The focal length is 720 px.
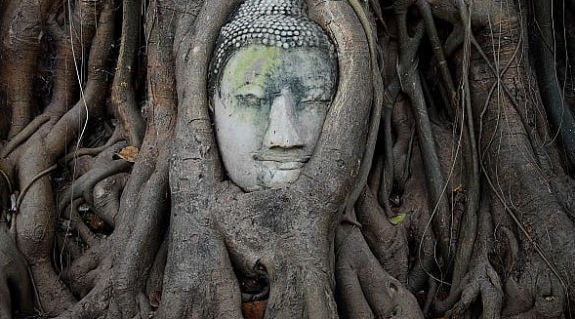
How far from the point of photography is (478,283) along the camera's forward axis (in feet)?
10.5

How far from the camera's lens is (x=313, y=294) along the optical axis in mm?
2819

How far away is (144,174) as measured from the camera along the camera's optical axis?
3.45 metres

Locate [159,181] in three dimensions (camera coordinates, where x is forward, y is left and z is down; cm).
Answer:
(330, 59, 10)

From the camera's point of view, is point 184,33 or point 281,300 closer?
point 281,300

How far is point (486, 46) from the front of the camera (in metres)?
3.64

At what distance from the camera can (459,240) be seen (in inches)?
136

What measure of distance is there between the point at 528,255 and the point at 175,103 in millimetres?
1800

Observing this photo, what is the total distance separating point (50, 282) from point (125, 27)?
135 cm

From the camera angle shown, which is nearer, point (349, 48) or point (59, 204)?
point (349, 48)

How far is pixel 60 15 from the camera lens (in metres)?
4.04

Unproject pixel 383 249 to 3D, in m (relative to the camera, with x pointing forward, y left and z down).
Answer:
(3.35, -0.44, 0.42)

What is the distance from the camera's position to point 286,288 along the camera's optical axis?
2859 millimetres

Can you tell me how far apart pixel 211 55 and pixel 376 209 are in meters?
1.05

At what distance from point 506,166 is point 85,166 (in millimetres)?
2150

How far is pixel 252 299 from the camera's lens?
3043 millimetres

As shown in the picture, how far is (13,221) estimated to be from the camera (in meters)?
3.55

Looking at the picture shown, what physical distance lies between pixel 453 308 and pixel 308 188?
87cm

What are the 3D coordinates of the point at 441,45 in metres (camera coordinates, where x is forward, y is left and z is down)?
(3.69, -0.79, -0.58)

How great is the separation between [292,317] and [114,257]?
963 millimetres
